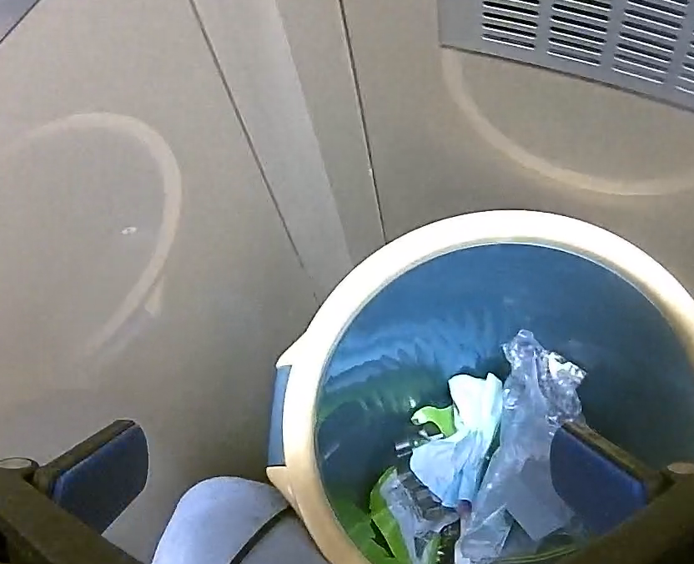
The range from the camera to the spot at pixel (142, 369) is 355 mm.
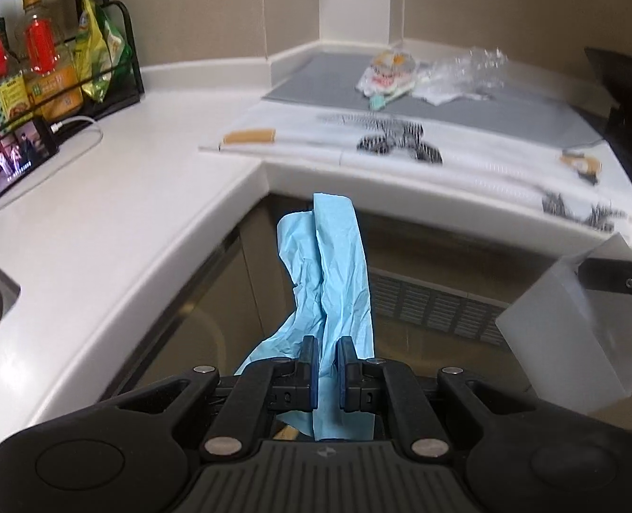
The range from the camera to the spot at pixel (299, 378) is 103 mm.
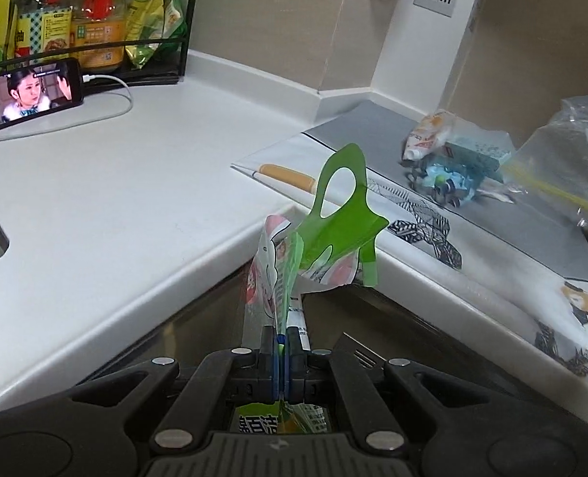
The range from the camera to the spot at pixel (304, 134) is 494 mm.
